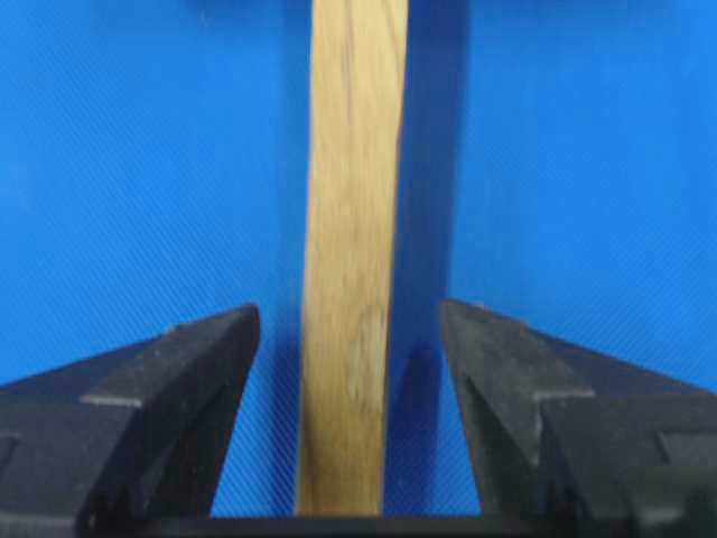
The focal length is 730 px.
depth from camera for the surface at column 30, row 76
Answer in a sentence.
Measured from the camera, the surface at column 30, row 76 is 7.3 inches away.

depth from camera for the surface at column 76, row 53
Answer in a sentence.
Measured from the camera, the surface at column 76, row 53 is 7.4 inches away.

depth from camera for the surface at column 664, row 39
Answer in a sentence.
Measured from the camera, the surface at column 664, row 39 is 7.7 inches away.

depth from camera for the surface at column 453, row 423
Answer in a sentence.
Measured from the camera, the surface at column 453, row 423 is 6.6 inches away.

depth from camera for the surface at column 92, row 374
Answer in a sentence.
Measured from the camera, the surface at column 92, row 374 is 3.9 inches away.

depth from camera for the surface at column 241, row 129
Answer in a sentence.
Measured from the camera, the surface at column 241, row 129 is 7.3 inches away.

Let me know the depth of the surface at column 234, row 108. Answer in a sentence.
The camera's distance to the surface at column 234, row 108 comes out to 7.3 inches.

How far would I have to move to get from the surface at column 241, row 129 to the surface at column 92, row 374 in a straight line? Answer in a sentence.
The straight-line distance between the surface at column 241, row 129 and the surface at column 92, row 374 is 3.9 inches.

